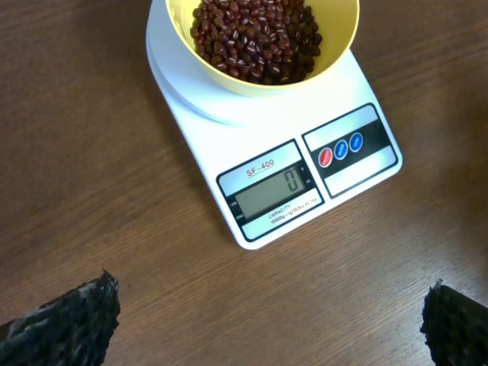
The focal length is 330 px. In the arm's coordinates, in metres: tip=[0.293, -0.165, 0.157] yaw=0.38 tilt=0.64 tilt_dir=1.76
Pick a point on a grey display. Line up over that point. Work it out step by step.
Grey display: pixel (279, 190)
Going straight down, the gripper lands at: (246, 261)
Offset right in the picture ≈ 0.023 m
Offset up in the picture ≈ 0.054 m
Picture right, in the arm's axes = (cos(yaw), sin(yaw)) = (cos(0.38), sin(0.38)) = (0.929, 0.371)
Picture up, in the arm's axes = (-sin(yaw), cos(yaw)) = (-0.371, 0.929)
Move = offset right × picture right + offset up × picture up = 0.023 × (0.929, 0.371) + 0.054 × (-0.371, 0.929) = (0.001, 0.059) m
New position = tip + move = (0.293, -0.165) + (0.001, 0.059) = (0.294, -0.106) m
Distance to move = √(0.001² + 0.059²) = 0.059 m
Lined up to begin with (within 0.02 m)? 0.059 ≥ 0.02, so no
